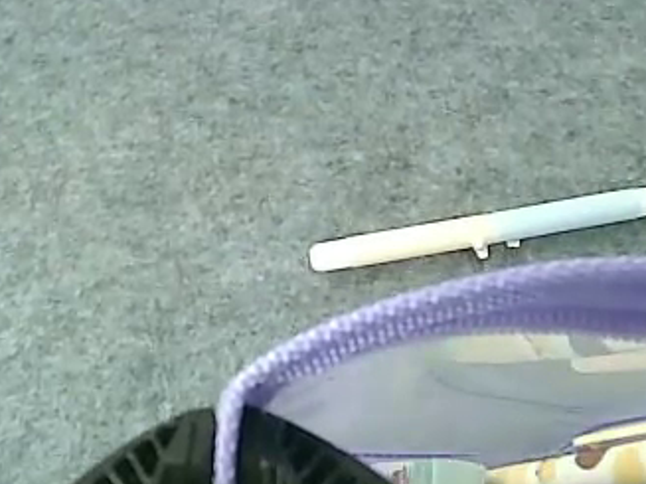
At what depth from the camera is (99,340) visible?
311 mm

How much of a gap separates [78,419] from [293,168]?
0.389 ft

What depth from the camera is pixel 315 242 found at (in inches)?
12.68

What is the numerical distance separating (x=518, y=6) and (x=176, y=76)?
136 millimetres

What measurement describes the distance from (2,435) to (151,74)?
0.147m

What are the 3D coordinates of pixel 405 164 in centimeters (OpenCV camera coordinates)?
(3.1, -2.8, 33.2)

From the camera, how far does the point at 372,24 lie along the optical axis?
13.97 inches

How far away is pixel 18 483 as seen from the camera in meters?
0.293

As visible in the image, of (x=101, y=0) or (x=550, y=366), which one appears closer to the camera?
(x=550, y=366)

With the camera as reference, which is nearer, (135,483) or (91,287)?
(135,483)

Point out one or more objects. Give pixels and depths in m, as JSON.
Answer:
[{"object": "pouch", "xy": [558, 291], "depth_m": 0.140}]

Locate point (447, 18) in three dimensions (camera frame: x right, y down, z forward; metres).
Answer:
(0.048, -0.087, 0.354)

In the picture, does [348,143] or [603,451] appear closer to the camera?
[603,451]

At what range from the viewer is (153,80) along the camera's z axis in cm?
34.9

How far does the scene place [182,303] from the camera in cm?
31.5

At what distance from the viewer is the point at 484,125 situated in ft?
1.101

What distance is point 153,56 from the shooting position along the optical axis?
354mm

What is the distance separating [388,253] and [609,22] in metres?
0.129
